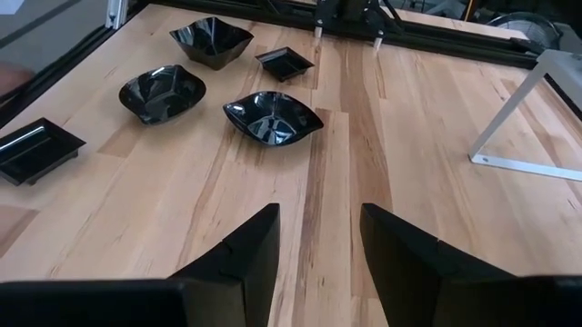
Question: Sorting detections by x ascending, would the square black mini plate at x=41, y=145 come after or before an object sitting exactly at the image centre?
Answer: before

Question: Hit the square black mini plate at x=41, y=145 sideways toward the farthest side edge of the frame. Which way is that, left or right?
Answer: right

